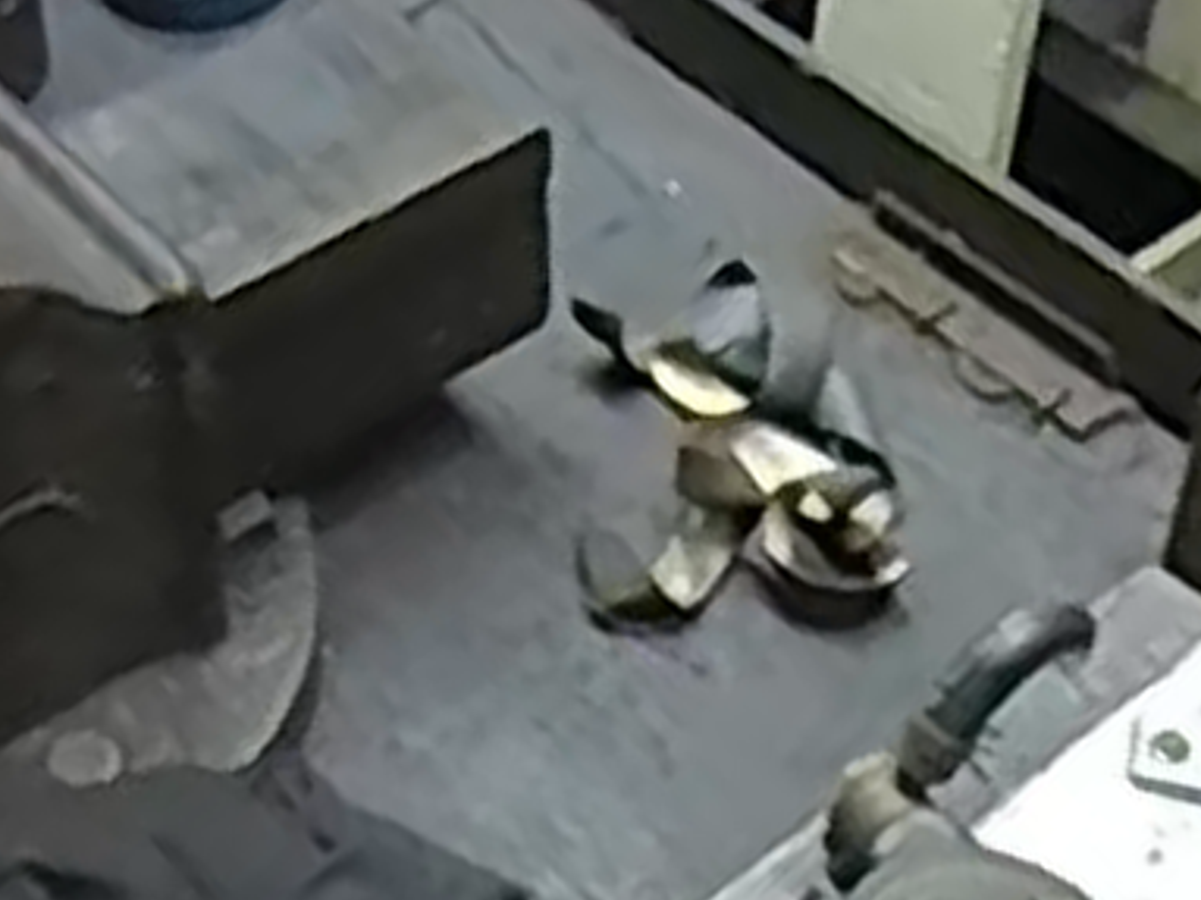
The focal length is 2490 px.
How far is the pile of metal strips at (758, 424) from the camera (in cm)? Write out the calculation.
Endpoints: (715, 269), (713, 602)
Actual size ≈ 11.8 cm
Apparent size = √((715 - 713)² + (602 - 269)²) = 333 px
Distance from the camera = focal length · actual size / apparent size = 2490 · 11.8 / 333 = 88.2 cm
